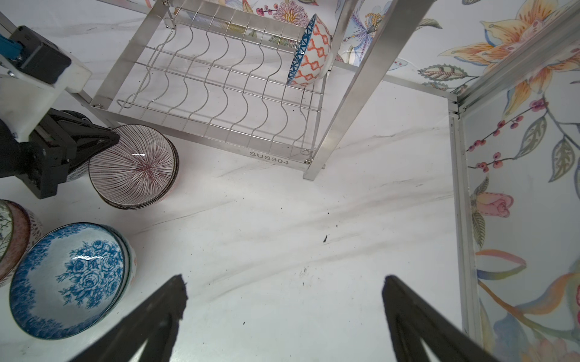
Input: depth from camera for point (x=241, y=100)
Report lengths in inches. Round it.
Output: 17 inches
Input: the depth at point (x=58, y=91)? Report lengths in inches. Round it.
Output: 8 inches
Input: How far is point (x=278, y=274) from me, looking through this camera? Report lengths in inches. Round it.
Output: 13 inches
